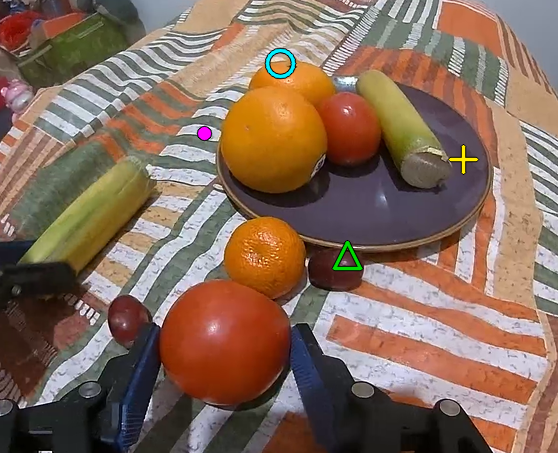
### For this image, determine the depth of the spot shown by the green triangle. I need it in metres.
0.137

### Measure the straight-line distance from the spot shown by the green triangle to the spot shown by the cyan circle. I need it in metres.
0.153

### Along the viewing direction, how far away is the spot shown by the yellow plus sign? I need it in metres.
0.179

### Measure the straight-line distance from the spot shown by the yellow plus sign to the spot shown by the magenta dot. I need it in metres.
0.196

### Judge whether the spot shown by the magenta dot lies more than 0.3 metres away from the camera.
No.

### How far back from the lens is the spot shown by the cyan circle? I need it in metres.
0.207

